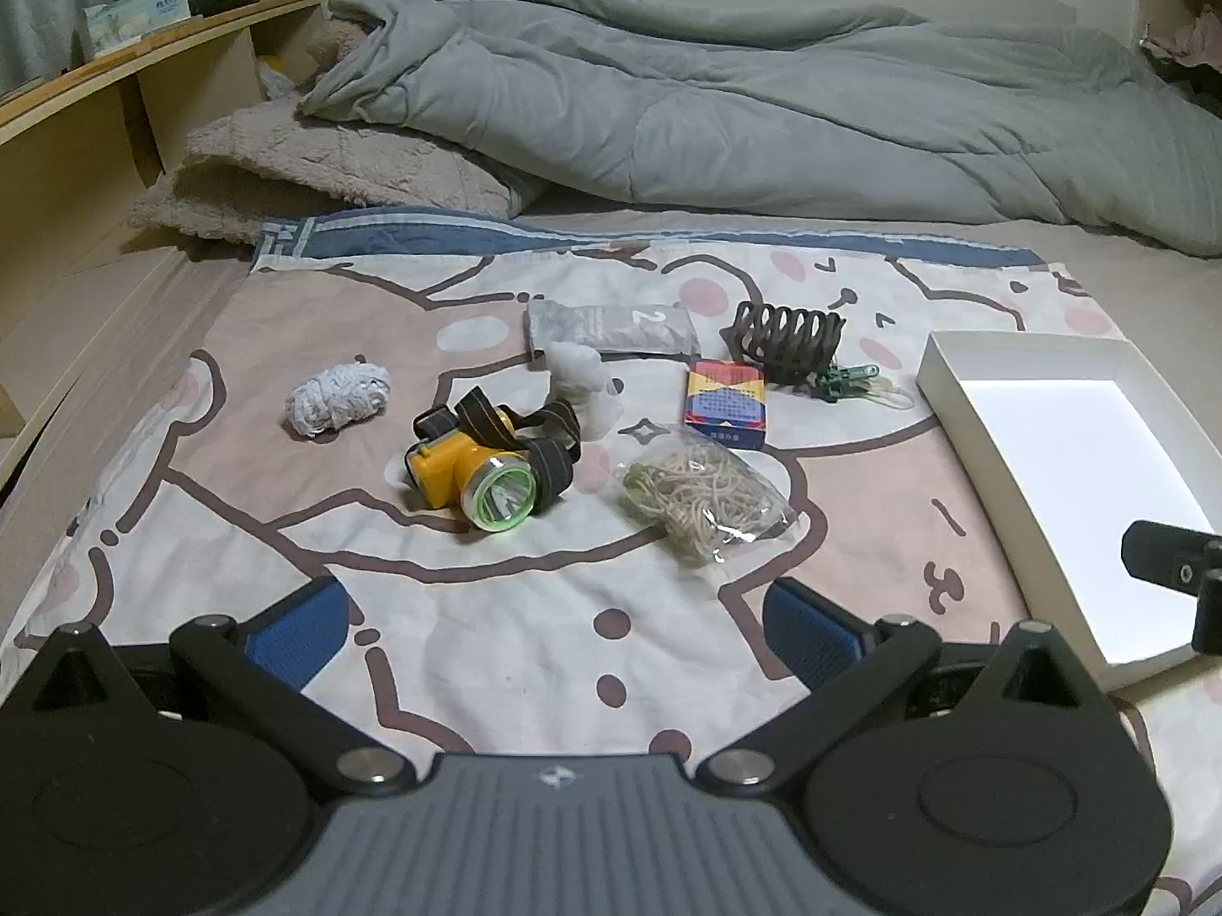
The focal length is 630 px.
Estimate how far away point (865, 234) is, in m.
0.663
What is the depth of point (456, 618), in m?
0.341
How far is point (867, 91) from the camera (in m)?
0.715
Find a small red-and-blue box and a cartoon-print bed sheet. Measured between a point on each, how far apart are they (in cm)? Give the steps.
Small red-and-blue box: pixel (727, 396), depth ≈ 45.6 cm
Cartoon-print bed sheet: pixel (563, 632), depth ≈ 33.3 cm
Difference in the image plane ≈ 18.4 cm
Depth difference = 45.6 − 33.3 = 12.3 cm
Total distance = √(difference in the image plane² + depth difference²) = √(18.4² + 12.3²) = 22.1 cm
